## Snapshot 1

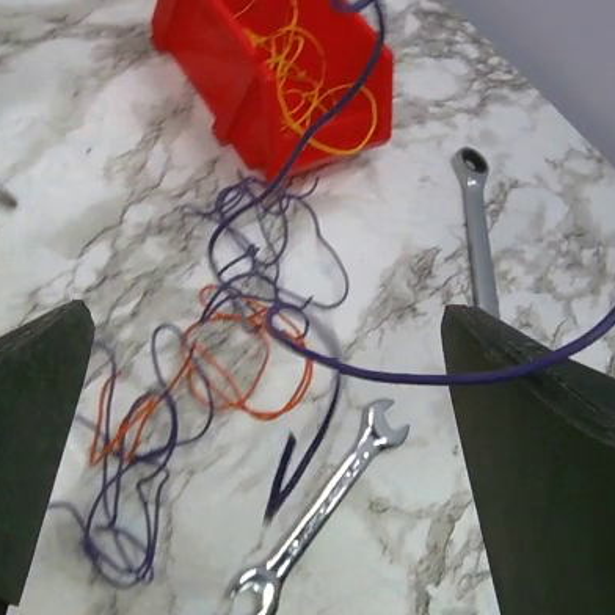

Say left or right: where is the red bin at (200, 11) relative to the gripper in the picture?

left

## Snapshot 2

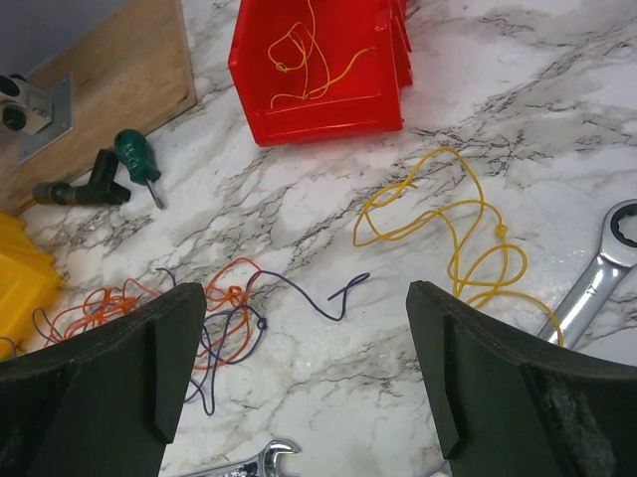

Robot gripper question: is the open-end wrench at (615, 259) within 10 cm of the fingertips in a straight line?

no

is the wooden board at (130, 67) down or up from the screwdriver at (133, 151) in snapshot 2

up

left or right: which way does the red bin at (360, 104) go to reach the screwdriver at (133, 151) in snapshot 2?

left

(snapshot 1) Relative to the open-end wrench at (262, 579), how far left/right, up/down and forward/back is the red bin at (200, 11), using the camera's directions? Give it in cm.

4.8 cm left / 31.8 cm up / 10.9 cm forward

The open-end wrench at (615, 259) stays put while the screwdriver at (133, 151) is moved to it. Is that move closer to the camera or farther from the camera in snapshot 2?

closer

